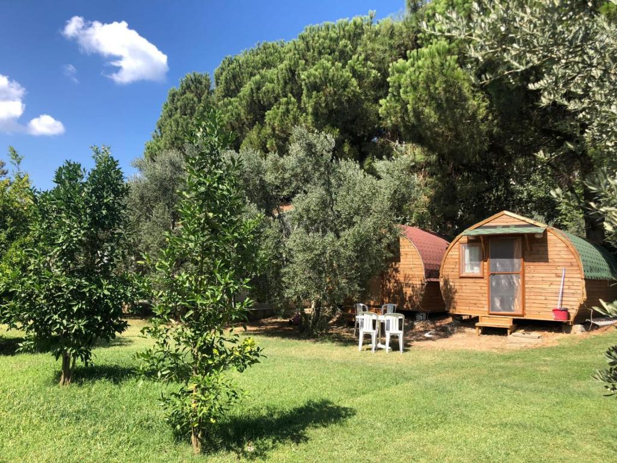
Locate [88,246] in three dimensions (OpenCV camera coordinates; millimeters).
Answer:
(-3618, 252, 6953)

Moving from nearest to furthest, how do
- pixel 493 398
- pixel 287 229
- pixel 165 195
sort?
pixel 493 398
pixel 287 229
pixel 165 195

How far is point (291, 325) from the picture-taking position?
1855 cm

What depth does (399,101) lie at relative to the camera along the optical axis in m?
16.8

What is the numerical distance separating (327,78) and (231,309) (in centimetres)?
1701

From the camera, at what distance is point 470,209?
20359mm

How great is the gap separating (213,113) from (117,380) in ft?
16.1

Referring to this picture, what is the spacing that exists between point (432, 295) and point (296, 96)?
40.2 ft

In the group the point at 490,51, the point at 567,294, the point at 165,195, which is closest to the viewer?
the point at 490,51

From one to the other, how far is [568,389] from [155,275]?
6.94 meters

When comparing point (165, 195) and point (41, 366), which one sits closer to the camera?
point (41, 366)

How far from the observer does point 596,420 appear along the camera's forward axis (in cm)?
552

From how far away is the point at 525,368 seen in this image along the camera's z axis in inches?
363

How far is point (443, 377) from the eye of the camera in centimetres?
838

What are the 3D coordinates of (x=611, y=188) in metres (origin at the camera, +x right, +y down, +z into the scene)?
(1.49, -0.21, 2.08)

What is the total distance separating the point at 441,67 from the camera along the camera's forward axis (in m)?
15.2

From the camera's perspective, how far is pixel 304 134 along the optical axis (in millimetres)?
15297

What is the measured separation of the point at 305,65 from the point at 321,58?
1.26 m

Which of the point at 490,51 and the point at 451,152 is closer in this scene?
the point at 490,51

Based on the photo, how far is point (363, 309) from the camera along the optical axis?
54.9 feet

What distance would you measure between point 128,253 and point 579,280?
12.5 meters

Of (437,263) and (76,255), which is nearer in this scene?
(76,255)

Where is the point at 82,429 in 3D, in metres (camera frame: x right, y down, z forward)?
(-2.60, 2.28, 4.87)
